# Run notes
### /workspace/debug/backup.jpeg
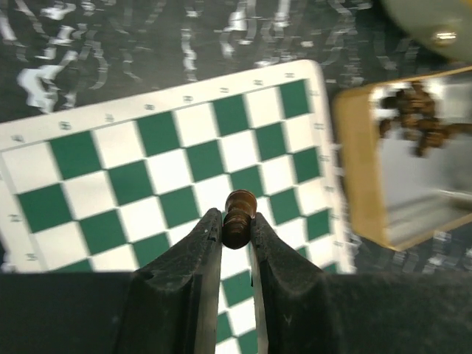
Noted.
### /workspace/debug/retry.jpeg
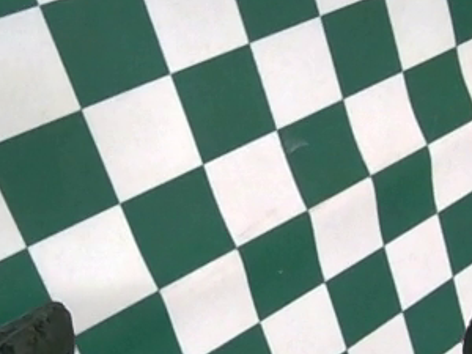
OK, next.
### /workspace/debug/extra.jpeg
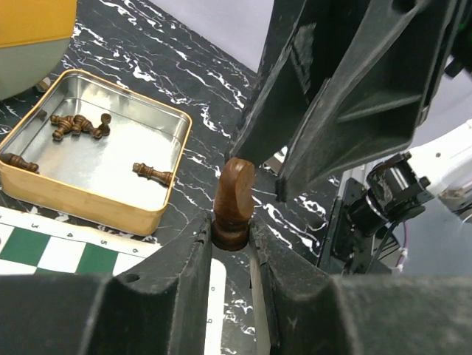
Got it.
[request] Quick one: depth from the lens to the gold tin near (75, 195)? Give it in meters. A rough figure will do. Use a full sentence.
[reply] The gold tin near (75, 195) has a depth from the camera of 0.34 m.
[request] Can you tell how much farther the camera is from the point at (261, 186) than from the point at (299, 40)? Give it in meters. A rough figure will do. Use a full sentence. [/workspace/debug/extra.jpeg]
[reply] The front-to-back separation from the point at (299, 40) back to the point at (261, 186) is 0.39 m.
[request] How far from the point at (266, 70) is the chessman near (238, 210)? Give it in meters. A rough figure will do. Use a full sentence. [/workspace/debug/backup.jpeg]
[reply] Measured point to point, the chessman near (238, 210) and the point at (266, 70) are 0.22 m apart.
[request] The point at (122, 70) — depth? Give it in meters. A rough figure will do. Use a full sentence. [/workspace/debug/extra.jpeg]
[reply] The z-distance from the camera to the point at (122, 70) is 0.55 m.
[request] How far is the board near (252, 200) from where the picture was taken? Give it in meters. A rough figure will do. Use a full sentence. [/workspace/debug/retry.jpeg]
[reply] By my estimate, the board near (252, 200) is 0.28 m from the camera.
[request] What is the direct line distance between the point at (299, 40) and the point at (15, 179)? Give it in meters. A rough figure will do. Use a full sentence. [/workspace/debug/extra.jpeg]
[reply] The point at (15, 179) lies at a distance from the point at (299, 40) of about 0.32 m.
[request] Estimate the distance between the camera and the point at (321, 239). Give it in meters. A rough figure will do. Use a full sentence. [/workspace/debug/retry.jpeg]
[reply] By my estimate, the point at (321, 239) is 0.30 m from the camera.
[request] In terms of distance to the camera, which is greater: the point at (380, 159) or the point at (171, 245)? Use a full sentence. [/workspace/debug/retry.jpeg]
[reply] Of the point at (380, 159) and the point at (171, 245), the one farther from the camera is the point at (380, 159).
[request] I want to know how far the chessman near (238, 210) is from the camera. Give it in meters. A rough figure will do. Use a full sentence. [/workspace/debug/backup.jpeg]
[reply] The image puts the chessman near (238, 210) at a depth of 0.15 m.
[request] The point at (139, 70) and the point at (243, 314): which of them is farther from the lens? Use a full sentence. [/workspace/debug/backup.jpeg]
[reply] Of the point at (139, 70) and the point at (243, 314), the more remote from the camera is the point at (243, 314).
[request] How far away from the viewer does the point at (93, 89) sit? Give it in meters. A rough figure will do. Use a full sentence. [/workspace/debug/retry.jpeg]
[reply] The point at (93, 89) lies at roughly 0.25 m from the camera.
